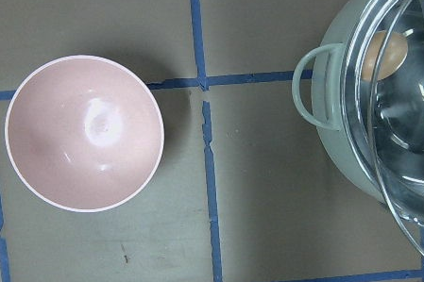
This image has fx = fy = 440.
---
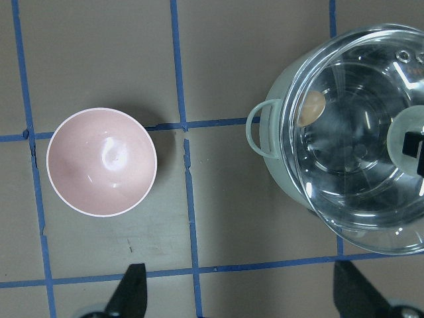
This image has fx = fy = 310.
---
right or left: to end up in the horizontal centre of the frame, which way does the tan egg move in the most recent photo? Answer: left
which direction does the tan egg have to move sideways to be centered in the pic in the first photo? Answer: left
